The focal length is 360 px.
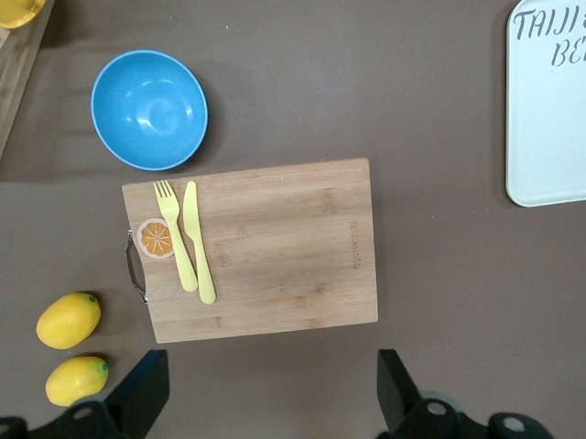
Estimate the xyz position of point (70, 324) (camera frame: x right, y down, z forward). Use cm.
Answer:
(-30.0, 13.4, 46.8)

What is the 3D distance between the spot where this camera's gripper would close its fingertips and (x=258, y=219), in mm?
326

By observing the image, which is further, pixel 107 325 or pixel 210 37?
pixel 107 325

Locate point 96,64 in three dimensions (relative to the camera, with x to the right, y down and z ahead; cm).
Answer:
(-25.0, -20.0, 44.1)

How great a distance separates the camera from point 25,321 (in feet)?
1.711

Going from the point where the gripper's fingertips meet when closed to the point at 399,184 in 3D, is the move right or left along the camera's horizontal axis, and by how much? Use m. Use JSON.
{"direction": "right", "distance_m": 0.151}

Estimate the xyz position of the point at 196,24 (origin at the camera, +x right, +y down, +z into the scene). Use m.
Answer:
(-0.122, -0.245, 0.433)

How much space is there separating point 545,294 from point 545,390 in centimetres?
16.8

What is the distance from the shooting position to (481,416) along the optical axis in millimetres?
569

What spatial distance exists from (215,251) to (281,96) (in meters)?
0.225

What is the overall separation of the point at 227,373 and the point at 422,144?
0.441m

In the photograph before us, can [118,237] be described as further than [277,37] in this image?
Yes

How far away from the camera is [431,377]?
550mm

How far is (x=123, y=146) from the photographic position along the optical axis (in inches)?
16.82

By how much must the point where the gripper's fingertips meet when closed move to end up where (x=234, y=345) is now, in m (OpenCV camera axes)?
(-0.082, 0.122, 0.370)

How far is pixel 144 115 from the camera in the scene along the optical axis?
1.452ft

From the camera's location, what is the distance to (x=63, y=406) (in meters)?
0.501

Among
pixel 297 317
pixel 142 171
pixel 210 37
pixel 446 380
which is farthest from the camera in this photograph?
pixel 446 380

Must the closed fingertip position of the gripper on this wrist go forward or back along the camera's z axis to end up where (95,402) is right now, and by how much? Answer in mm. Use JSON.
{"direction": "back", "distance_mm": 54}

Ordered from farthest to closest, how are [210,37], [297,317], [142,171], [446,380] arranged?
[446,380] > [297,317] > [142,171] > [210,37]

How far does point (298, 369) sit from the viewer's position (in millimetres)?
544

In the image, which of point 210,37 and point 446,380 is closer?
point 210,37

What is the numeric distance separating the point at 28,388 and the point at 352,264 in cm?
53.5

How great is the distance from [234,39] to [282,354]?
1.452ft

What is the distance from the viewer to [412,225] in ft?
1.624

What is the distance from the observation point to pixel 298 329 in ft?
1.692

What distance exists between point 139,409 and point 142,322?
1.460 ft
